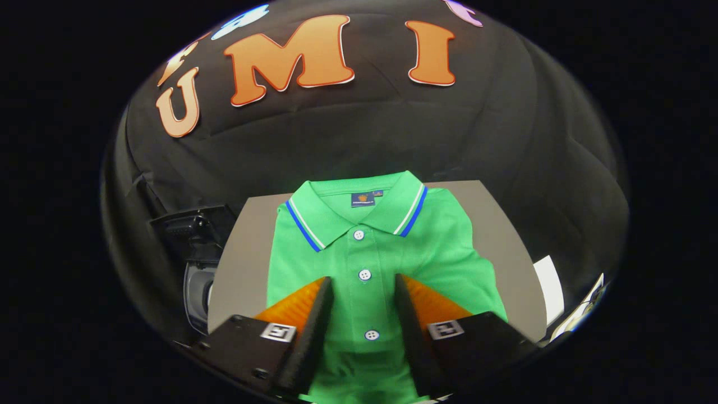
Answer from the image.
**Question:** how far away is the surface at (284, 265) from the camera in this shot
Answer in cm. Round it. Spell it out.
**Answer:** sixteen centimetres

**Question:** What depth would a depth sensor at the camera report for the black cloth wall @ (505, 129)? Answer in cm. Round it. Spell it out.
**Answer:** fifty-one centimetres

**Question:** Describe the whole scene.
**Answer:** A green polo shirt lies front side up on a greyish-brown surface, with two dark gripper fingers with orange parts reaching in over it. Behind it is black fabric decorated with large letters, several of them orange. The wide-angle view is curved and fades to black around the edges.

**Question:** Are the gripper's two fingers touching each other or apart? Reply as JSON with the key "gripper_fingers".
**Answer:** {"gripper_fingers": "apart"}

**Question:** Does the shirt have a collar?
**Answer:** Yes, the shirt has a collar with striped edges.

